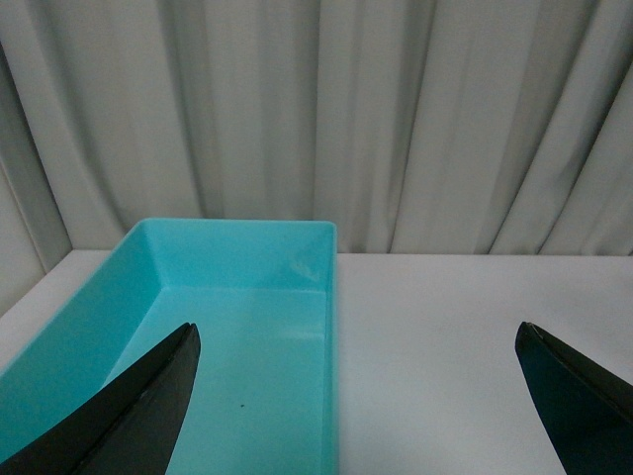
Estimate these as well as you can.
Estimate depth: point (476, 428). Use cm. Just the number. 36.2
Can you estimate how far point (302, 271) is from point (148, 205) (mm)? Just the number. 241
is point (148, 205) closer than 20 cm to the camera no
